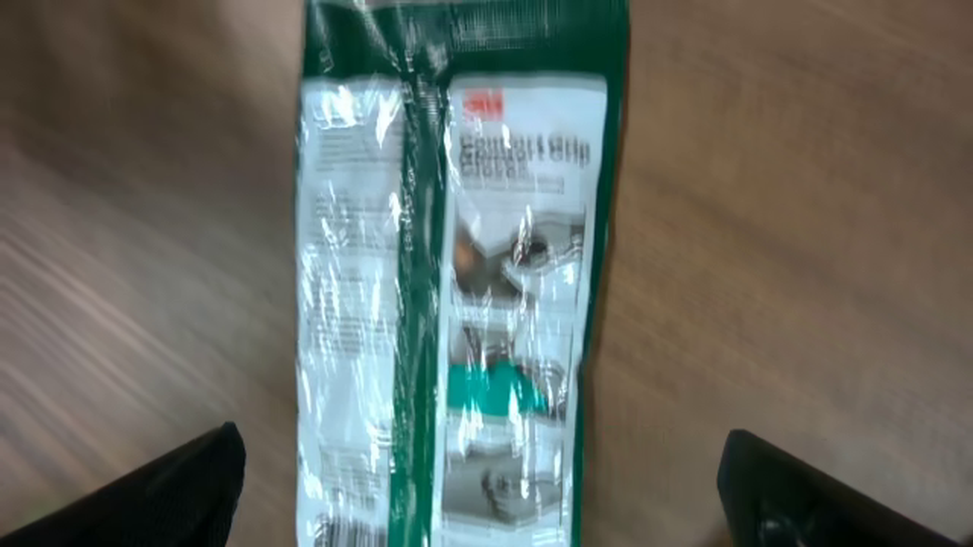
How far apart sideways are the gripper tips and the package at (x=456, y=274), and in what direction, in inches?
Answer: left 0.5 inches
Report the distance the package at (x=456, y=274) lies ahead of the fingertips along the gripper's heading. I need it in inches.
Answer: about 4.9 inches
